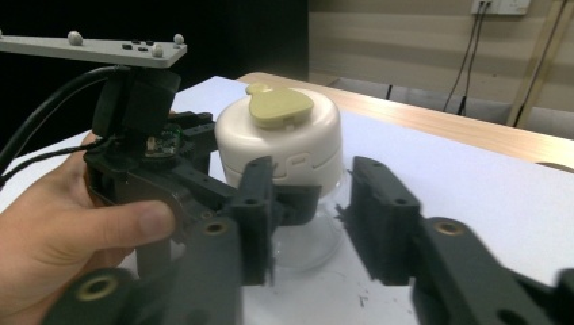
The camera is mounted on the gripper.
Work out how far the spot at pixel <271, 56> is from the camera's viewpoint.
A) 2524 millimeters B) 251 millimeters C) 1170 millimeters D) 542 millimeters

C)

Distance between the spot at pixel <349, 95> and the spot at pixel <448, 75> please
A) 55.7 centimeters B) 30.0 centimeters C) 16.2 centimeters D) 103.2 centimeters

D)

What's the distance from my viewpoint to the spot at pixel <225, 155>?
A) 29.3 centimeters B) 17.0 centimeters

B)

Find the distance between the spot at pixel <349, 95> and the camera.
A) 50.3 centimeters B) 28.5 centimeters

A)

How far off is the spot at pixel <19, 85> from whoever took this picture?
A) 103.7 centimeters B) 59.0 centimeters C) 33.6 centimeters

B)

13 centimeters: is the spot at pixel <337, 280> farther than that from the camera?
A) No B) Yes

B)

